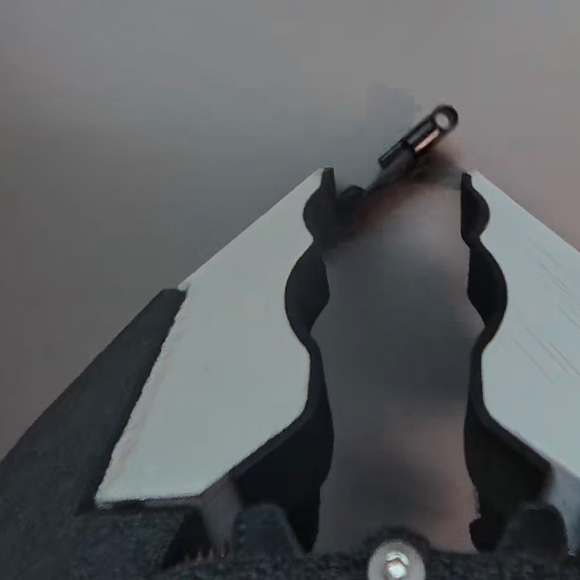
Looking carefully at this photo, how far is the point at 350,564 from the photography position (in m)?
0.055

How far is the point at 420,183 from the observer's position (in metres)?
0.149

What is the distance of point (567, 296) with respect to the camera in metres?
0.085

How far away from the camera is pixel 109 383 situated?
0.278ft

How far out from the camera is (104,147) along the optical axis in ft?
0.577

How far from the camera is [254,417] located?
7.6cm

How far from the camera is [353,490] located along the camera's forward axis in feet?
0.504

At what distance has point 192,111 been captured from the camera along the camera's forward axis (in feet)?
0.553

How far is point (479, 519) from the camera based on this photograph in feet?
0.472
